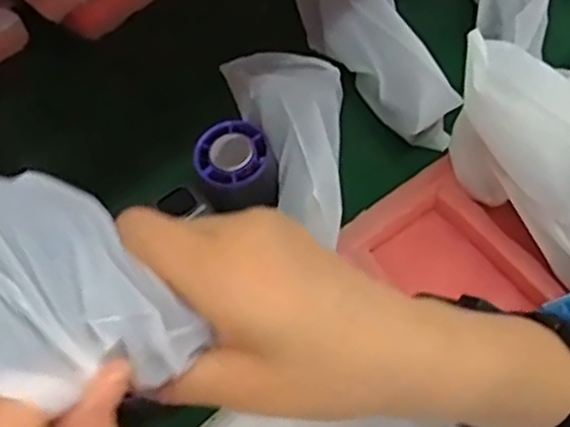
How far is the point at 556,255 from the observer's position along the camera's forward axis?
445 millimetres

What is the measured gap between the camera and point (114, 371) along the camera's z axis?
20.4 centimetres

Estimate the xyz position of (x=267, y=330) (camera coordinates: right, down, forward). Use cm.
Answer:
(-0.5, 3.9, 23.6)

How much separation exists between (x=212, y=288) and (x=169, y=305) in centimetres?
1.5

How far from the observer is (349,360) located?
240 mm

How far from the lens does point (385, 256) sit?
1.587 ft

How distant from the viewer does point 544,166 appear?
42.0 cm

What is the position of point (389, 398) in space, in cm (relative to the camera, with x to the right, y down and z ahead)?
(3.8, 6.7, 24.9)

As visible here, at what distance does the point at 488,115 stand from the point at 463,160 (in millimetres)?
67

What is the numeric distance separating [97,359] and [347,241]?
29.0cm

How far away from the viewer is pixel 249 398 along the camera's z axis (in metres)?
0.246

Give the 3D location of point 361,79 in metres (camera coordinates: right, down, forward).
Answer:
(0.063, -0.104, 0.579)

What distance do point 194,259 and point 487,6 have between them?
0.451 m

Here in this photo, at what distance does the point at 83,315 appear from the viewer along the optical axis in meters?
0.202

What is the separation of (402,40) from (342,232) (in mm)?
158

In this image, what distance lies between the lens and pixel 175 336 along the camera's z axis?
0.232 meters

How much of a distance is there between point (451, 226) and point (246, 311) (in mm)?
296

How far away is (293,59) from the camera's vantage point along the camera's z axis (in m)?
0.565
